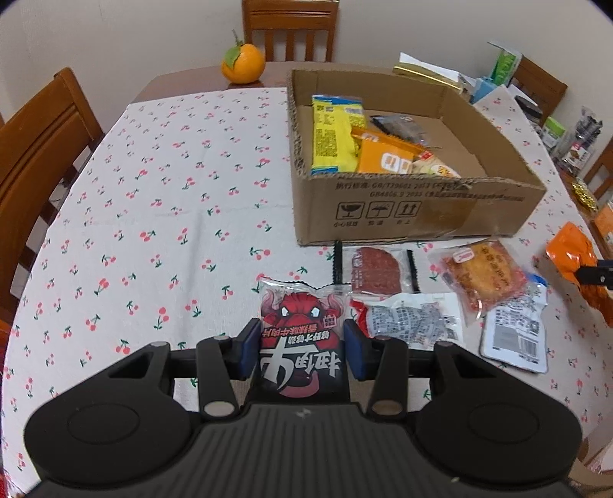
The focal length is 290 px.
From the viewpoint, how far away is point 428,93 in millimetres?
352

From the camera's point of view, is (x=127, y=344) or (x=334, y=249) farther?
(x=334, y=249)

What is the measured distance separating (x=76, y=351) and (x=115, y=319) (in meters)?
0.049

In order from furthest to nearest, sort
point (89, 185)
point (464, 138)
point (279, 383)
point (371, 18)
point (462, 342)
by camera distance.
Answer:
1. point (371, 18)
2. point (464, 138)
3. point (89, 185)
4. point (462, 342)
5. point (279, 383)

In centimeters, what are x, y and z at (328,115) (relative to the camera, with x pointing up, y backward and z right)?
(16.7, -30.8, 3.0)

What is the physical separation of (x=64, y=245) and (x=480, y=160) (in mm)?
508

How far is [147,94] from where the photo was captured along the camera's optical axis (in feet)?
1.440

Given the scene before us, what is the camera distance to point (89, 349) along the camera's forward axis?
0.572ft

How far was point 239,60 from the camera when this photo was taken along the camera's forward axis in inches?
15.54

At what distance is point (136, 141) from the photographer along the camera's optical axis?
13.07 inches

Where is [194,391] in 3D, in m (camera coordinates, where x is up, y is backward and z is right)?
(-0.091, -0.168, -0.074)

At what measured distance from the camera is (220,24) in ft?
2.776

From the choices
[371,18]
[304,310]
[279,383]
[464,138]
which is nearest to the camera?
[279,383]

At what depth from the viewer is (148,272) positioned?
0.717ft

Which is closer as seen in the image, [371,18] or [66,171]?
[66,171]

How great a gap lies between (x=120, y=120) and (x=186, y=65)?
891mm

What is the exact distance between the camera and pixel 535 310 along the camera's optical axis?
20.2 centimetres

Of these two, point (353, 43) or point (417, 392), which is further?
point (353, 43)

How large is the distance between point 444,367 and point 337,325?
63mm

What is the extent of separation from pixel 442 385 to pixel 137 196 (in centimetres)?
31.5

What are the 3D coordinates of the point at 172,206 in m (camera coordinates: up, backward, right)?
(0.051, -0.261, -0.131)

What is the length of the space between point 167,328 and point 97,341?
0.218 feet

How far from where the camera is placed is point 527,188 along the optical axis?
0.640 ft
